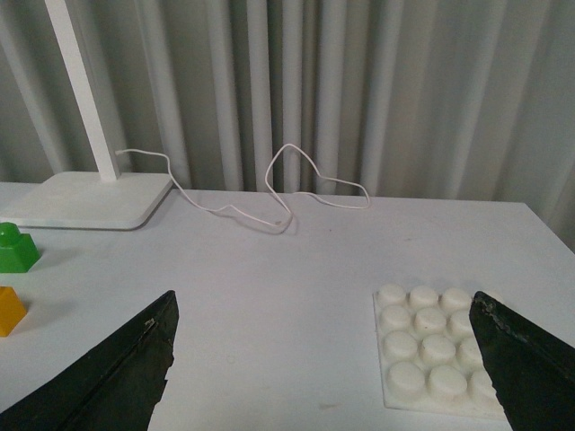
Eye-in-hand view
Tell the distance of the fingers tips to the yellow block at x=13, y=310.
38.2 centimeters
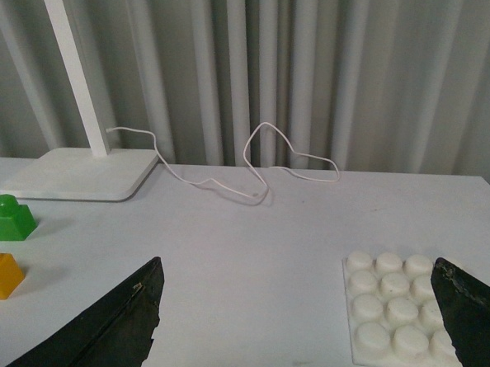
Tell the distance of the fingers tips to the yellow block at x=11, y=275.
38.2 centimeters
